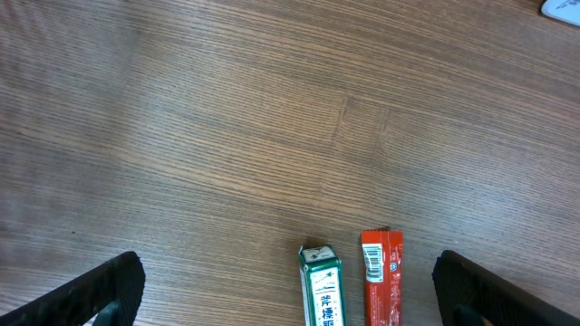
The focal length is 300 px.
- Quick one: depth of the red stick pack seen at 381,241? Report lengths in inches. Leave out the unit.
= 9.7
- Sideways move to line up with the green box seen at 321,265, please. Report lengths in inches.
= right by 0.9
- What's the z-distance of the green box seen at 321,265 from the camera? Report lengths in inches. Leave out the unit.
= 8.7
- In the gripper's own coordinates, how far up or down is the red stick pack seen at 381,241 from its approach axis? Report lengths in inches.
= down by 3.8
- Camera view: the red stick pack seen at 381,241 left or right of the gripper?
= right
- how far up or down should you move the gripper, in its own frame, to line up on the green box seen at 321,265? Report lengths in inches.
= down by 3.7
